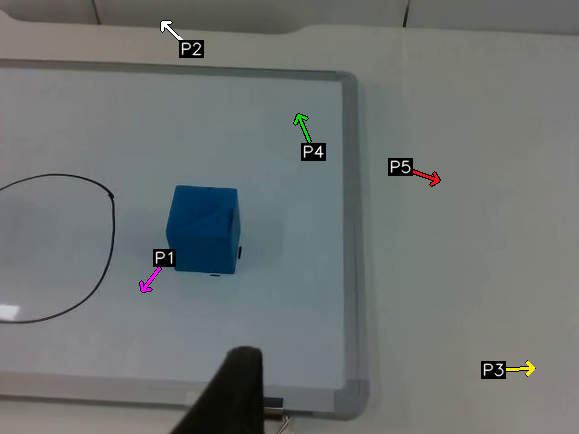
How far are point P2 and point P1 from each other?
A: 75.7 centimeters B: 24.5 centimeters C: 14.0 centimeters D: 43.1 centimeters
D
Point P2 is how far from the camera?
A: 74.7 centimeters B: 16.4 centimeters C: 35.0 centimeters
A
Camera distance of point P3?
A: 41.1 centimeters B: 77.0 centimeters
A
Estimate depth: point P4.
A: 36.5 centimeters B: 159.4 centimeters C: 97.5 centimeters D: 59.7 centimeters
D
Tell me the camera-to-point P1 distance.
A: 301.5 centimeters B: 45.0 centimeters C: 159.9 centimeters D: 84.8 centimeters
B
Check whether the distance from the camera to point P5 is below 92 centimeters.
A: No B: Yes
B
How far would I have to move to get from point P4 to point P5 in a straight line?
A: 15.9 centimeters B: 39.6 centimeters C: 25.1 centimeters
A
